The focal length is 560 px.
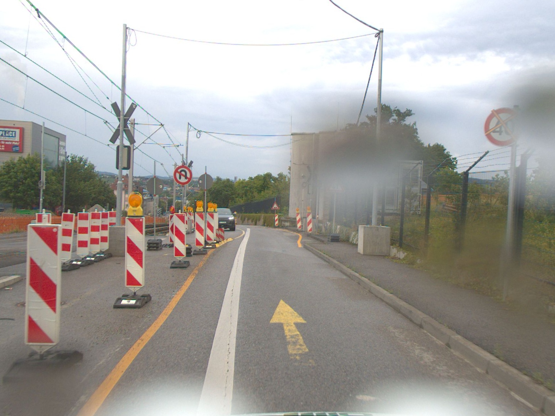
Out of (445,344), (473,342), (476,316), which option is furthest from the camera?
(476,316)

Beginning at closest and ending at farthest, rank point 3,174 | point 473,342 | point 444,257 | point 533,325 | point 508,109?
point 473,342, point 533,325, point 508,109, point 444,257, point 3,174

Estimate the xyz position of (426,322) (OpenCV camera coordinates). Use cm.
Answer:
(188, 139, 703)

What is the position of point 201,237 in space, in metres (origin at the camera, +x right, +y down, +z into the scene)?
(-2.42, 0.89, 18.02)

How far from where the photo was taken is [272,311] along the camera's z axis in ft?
27.0

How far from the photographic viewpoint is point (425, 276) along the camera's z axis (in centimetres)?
1206

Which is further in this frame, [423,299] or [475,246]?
[475,246]

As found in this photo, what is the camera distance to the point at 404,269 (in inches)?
533

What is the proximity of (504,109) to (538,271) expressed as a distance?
2.69 meters

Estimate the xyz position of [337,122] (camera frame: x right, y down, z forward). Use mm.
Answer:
(5657, -7669, 52454)

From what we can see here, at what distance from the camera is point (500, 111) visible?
8.76m

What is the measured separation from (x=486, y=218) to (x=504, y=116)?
10.5 metres

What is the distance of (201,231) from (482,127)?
36.0 ft

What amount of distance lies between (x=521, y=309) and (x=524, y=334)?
195 centimetres

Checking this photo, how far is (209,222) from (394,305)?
1342 centimetres

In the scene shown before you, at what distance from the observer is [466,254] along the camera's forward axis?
39.0 ft

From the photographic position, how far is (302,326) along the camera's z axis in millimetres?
7202

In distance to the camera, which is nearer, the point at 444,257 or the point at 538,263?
the point at 538,263

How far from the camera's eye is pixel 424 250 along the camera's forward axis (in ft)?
46.4

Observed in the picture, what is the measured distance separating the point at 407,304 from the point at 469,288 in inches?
99.3

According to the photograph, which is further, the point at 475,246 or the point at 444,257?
the point at 475,246

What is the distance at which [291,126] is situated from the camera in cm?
5698

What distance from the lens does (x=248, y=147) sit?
124ft
